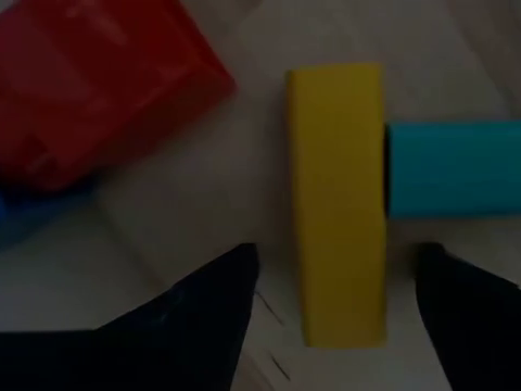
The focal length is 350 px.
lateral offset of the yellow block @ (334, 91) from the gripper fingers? left: 0.004 m
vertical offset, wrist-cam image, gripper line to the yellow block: up: 0.050 m
